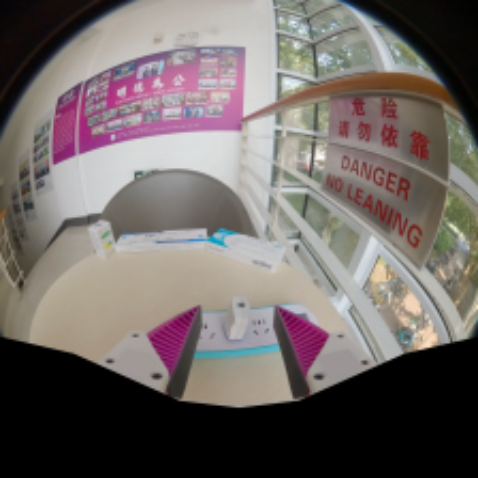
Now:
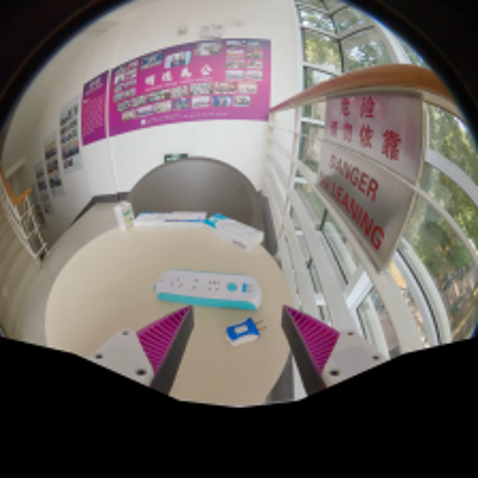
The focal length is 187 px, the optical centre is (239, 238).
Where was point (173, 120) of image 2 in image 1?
[144, 134]
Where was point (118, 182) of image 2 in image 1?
[88, 203]
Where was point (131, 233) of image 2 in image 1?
[112, 261]
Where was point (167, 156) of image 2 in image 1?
[137, 173]
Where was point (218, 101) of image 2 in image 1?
[190, 112]
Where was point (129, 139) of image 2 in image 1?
[98, 156]
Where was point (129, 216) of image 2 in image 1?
[107, 239]
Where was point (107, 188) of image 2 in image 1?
[78, 210]
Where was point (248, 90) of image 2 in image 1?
[221, 100]
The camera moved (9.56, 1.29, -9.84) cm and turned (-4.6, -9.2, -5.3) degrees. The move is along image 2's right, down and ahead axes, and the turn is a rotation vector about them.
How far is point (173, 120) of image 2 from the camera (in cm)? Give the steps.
Match in image 1: (144, 134)
Lens distortion: too large to triangulate
Depth: about 182.3 cm
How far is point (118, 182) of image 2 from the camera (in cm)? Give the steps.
Match in image 1: (88, 203)
Lens distortion: too large to triangulate
Depth: about 231.8 cm
